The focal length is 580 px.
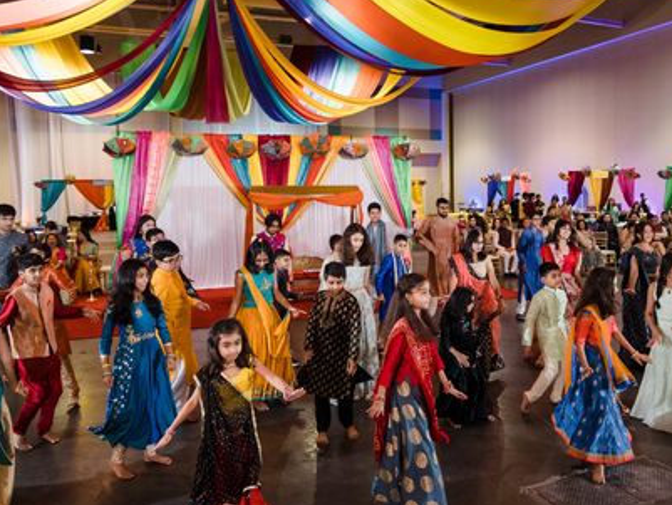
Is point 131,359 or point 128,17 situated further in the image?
point 128,17

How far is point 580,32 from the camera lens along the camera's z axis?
14.8 m

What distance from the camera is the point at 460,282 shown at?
4.37 m

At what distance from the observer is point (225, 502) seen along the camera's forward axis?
2576 millimetres

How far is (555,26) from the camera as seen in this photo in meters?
5.40

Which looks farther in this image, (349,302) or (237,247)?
(237,247)

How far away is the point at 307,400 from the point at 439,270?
87.4 inches

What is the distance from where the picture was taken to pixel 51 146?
15.3 metres

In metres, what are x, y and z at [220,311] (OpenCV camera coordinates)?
(-1.50, 0.74, 7.82)

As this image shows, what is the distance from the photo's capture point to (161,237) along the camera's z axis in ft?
18.0

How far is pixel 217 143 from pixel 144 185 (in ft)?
3.81

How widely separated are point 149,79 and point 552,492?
652cm

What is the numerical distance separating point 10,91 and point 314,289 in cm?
448

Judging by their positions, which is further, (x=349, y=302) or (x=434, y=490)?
(x=349, y=302)

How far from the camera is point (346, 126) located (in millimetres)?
18222

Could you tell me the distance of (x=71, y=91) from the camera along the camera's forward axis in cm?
803

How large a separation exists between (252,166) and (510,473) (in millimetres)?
6350

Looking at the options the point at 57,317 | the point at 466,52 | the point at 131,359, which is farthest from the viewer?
the point at 466,52

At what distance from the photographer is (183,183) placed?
27.8 ft

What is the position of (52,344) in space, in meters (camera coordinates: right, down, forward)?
(-1.72, 0.55, 3.73)

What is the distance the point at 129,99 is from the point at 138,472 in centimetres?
580

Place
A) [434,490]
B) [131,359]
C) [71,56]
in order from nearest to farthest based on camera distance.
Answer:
1. [434,490]
2. [131,359]
3. [71,56]

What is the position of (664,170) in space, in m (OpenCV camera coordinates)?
(7.76, -1.94, 13.11)
